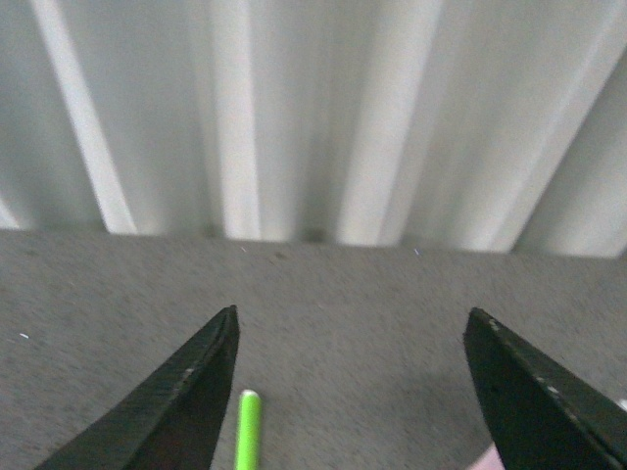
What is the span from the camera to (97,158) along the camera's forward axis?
16.01 inches

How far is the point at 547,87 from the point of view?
0.38 metres

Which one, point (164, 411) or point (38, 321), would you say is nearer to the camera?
point (164, 411)

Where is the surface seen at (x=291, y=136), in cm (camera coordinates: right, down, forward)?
(-2.3, -11.1, 41.5)

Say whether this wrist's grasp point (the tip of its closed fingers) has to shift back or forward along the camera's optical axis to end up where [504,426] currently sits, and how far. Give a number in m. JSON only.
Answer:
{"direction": "back", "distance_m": 0.019}

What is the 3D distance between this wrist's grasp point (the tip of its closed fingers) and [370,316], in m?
0.33

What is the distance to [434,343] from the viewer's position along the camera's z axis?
1.315 ft

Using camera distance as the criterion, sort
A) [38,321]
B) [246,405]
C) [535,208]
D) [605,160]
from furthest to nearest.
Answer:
[535,208]
[605,160]
[38,321]
[246,405]

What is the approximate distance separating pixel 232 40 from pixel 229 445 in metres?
0.34

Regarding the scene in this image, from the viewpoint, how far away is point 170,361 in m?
0.08

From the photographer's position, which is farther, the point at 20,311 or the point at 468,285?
the point at 468,285

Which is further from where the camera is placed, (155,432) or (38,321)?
(38,321)

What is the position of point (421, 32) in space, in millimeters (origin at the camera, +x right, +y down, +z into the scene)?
(92, -176, 329)

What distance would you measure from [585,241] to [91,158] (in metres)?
0.62

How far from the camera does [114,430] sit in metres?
0.06

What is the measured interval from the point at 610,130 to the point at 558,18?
16.5 cm

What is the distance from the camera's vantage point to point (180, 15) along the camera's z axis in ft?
1.21

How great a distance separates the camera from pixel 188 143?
45.9 cm

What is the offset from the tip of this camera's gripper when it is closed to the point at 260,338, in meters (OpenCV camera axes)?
(-0.061, 0.075, 0.284)

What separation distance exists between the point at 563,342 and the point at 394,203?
238mm

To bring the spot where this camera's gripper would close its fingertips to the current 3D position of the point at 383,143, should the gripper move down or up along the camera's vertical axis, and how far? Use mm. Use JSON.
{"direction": "up", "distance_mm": 121}

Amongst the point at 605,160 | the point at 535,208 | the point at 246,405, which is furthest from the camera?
the point at 535,208

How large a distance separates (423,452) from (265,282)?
0.23 metres

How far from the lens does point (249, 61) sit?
34.3 cm

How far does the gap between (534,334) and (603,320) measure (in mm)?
101

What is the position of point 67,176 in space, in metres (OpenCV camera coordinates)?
(-0.305, -0.079, 0.481)

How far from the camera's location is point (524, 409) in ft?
0.25
